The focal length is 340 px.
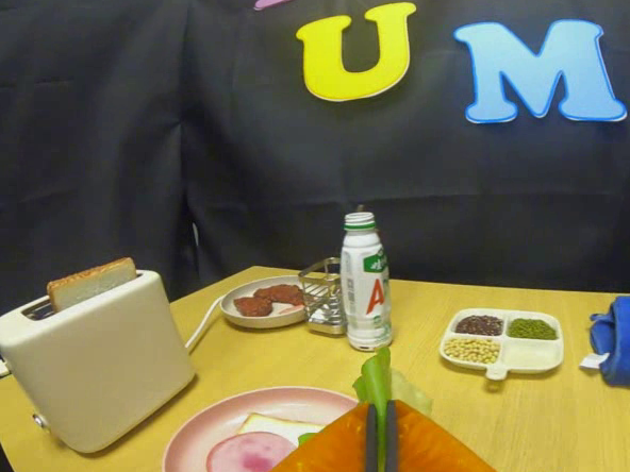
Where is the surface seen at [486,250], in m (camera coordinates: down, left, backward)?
(0.030, -0.347, -0.636)

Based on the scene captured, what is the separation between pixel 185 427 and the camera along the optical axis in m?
0.265

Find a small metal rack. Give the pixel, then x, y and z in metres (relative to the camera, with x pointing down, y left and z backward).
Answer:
(322, 296), at (0.103, -0.011, -0.511)

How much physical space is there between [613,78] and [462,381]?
2.322 feet

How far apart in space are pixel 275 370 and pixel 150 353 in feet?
0.550

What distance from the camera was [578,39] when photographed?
1.384 feet

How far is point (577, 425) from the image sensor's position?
0.653ft

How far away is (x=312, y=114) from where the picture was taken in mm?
776

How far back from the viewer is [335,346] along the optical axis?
0.463 m

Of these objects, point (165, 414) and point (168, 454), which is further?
point (165, 414)

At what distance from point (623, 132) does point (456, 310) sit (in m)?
0.533

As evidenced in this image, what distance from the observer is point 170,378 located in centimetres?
35.6

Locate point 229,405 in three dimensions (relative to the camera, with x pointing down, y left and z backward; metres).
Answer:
(0.193, 0.097, -0.302)

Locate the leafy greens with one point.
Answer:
[378, 383]

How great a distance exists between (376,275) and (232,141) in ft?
2.208

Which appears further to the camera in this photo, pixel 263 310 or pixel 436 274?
pixel 436 274

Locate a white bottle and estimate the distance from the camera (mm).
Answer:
(364, 282), 418 mm

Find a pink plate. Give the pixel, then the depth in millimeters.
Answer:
(193,451), 248 millimeters

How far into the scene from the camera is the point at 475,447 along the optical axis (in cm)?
22.0

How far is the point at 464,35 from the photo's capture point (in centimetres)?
56.0

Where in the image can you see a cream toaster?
(96, 364)

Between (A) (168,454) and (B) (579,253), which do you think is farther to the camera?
(B) (579,253)
